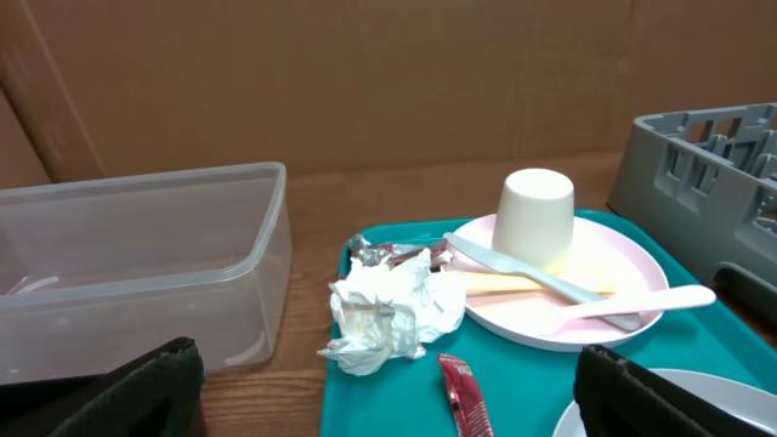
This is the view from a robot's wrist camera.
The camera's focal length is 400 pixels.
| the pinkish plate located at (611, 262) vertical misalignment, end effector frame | Down: 0.126 meters |
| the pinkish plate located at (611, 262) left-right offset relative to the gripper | Right: 0.207 meters |
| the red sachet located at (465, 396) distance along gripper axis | 0.102 meters |
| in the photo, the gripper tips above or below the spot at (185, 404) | Above |
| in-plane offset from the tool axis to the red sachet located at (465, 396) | Right: 0.048 meters and down: 0.135 meters |
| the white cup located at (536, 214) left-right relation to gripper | Right |
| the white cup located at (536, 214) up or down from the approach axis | Down |
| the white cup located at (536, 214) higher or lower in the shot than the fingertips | Higher |
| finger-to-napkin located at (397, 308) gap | 0.170 meters |
